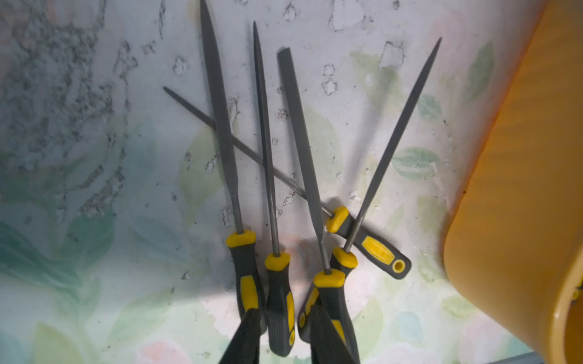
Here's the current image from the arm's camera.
(1) Robot, how far forward along the gripper's axis is the black-and-yellow handle at (280,298) from your fingertips?
Solution: 1.6 cm.
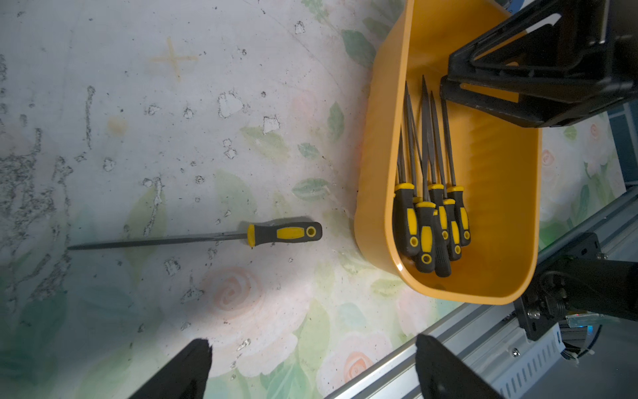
(2) Robot, how far forward along the gripper's axis is the black-and-yellow handle at (297,231) from your fingertips?
Solution: 8.7 cm.
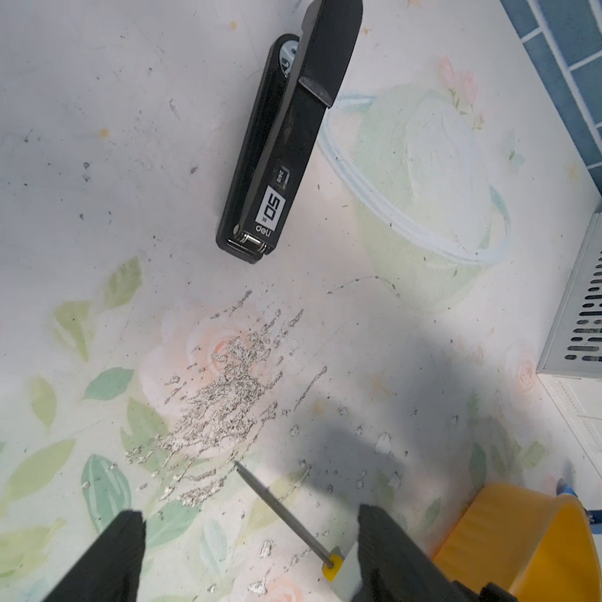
(3) Robot, how far forward along the gripper's axis is the black stapler at (306,67) from your fingertips?
Solution: 15.9 cm.
